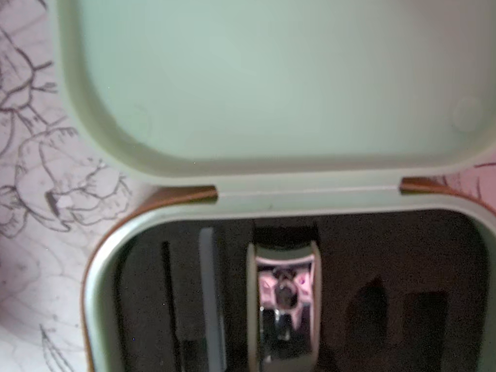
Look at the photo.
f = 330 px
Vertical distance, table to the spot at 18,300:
0 mm
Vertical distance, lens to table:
91 mm
